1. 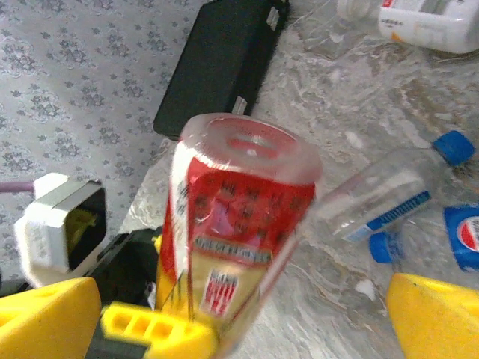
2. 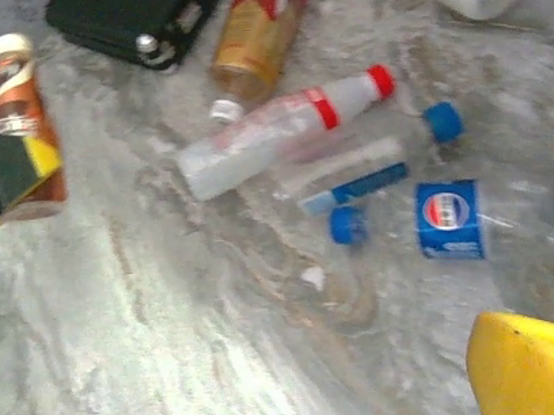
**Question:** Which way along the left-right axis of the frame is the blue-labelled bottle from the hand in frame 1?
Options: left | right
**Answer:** right

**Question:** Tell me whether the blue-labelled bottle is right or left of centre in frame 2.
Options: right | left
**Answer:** right

